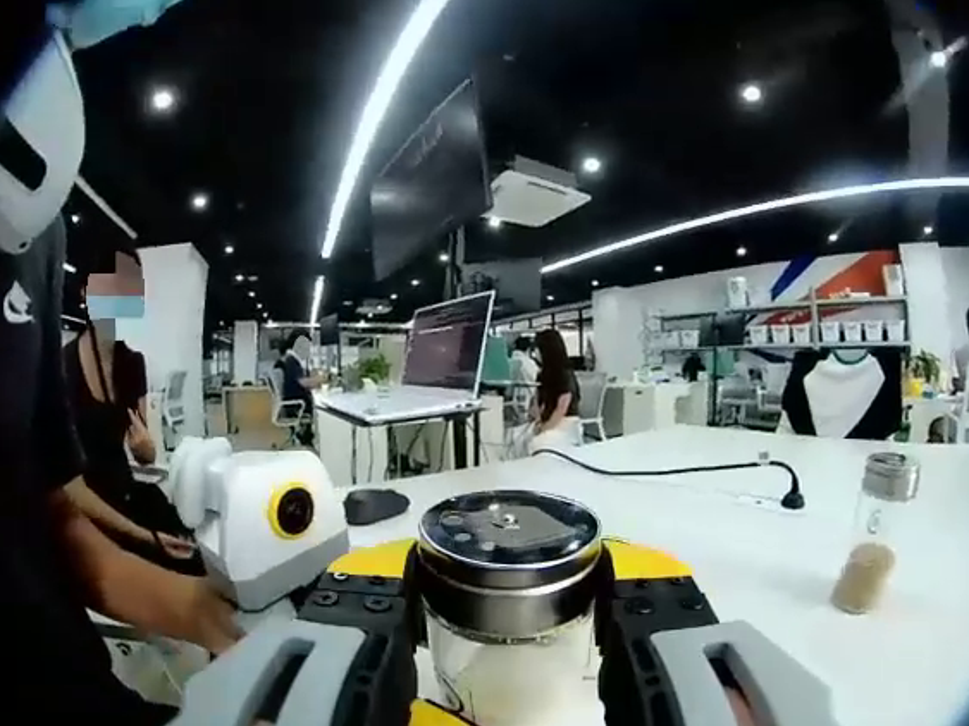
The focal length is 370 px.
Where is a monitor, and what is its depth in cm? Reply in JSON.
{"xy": [446, 343], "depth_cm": 87.6}
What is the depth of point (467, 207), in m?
0.656
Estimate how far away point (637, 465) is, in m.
0.677
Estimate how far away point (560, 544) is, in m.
0.088
